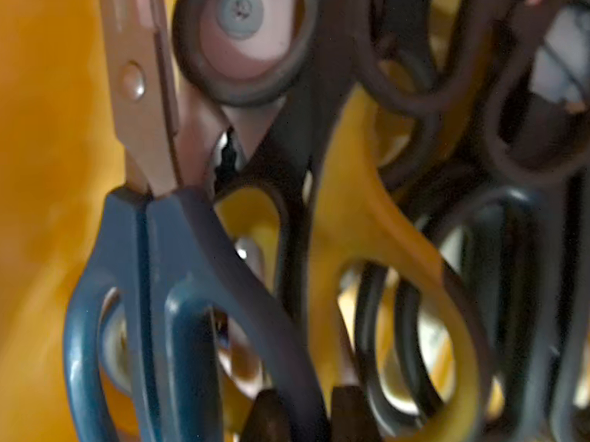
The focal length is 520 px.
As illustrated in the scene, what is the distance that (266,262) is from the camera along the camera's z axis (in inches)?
4.46

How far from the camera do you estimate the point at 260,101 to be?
0.361 feet

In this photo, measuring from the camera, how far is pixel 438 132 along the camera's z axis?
11.0cm

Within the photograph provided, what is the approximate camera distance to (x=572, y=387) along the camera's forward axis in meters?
0.116

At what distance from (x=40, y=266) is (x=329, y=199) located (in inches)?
2.67

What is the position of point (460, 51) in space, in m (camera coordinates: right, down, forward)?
(0.031, -0.030, 0.091)

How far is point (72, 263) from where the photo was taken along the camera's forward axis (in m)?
0.136

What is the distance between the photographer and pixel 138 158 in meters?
0.097

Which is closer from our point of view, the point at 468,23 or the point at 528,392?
the point at 468,23

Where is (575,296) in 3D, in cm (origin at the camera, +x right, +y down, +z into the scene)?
(5.9, 1.4, 11.1)

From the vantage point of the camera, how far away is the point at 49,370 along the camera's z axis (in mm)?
132

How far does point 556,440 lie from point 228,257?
82 mm

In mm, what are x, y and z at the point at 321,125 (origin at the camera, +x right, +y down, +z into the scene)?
(5, -18, 101)

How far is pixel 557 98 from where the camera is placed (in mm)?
103

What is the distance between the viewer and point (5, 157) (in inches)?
3.91

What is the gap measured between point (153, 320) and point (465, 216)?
6.5 cm

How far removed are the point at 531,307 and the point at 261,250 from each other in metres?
0.058

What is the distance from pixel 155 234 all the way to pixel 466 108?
0.218 ft

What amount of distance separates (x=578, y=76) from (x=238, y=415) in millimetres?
94
